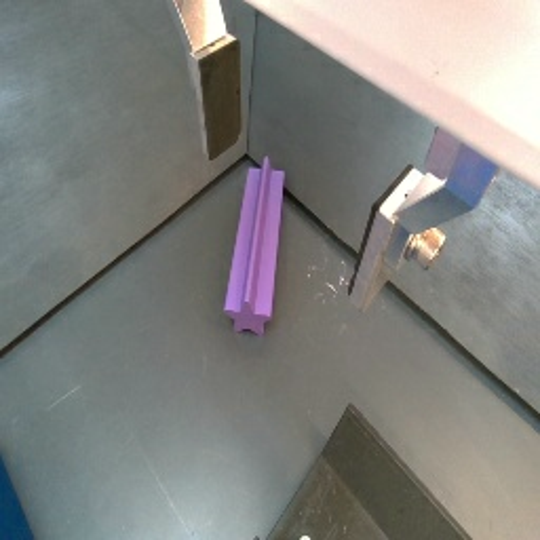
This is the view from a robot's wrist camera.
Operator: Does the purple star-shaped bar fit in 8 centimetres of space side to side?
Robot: yep
